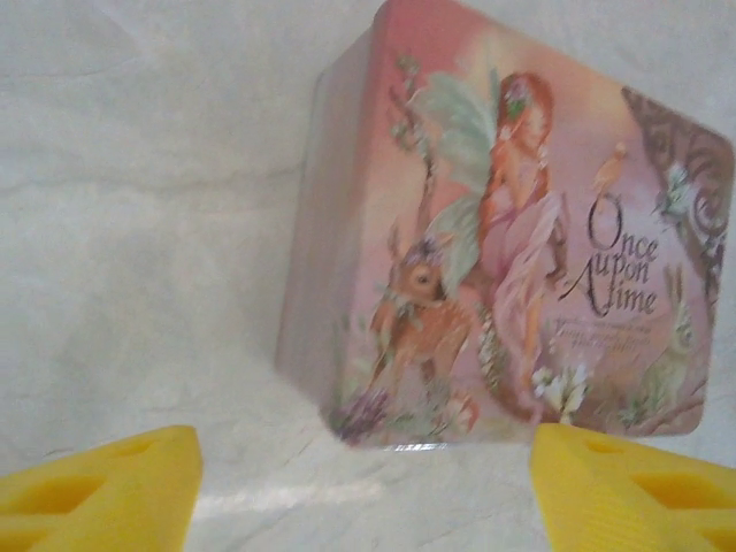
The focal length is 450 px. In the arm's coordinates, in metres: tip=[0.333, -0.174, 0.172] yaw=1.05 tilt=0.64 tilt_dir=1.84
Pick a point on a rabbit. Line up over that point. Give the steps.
Rabbit: at (662, 380)
Where the gripper would land: (223, 344)
Gap right in the picture ≈ 0.221 m
Gap up in the picture ≈ -0.027 m
Picture right, in the arm's axes = (cos(yaw), sin(yaw)) = (cos(1.05), sin(1.05)) = (0.498, 0.867)
Picture up, in the arm's axes = (-sin(yaw), cos(yaw)) = (-0.867, 0.498)
Move = gap right × picture right + gap up × picture up = 0.221 × (0.498, 0.867) + (-0.027) × (-0.867, 0.498) = (0.133, 0.178) m
Target = tip + move = (0.333, -0.174) + (0.133, 0.178) = (0.466, 0.004) m
Distance to move = √(0.133² + 0.178²) = 0.222 m
Lined up before moving (within 0.02 m)? 0.222 ≥ 0.02, so no
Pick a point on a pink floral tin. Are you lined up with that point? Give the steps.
Pink floral tin: at (507, 258)
Where the gripper would land: (223, 344)
Gap right in the picture ≈ 0.103 m
Gap up in the picture ≈ 0.041 m
Picture right, in the arm's axes = (cos(yaw), sin(yaw)) = (cos(1.05), sin(1.05)) = (0.498, 0.867)
Picture up, in the arm's axes = (-sin(yaw), cos(yaw)) = (-0.867, 0.498)
Move = gap right × picture right + gap up × picture up = 0.103 × (0.498, 0.867) + 0.041 × (-0.867, 0.498) = (0.016, 0.110) m
Target = tip + move = (0.333, -0.174) + (0.016, 0.110) = (0.349, -0.064) m
Distance to move = √(0.016² + 0.110²) = 0.111 m
Lined up (within 0.02 m)? 0.111 ≥ 0.02, so no
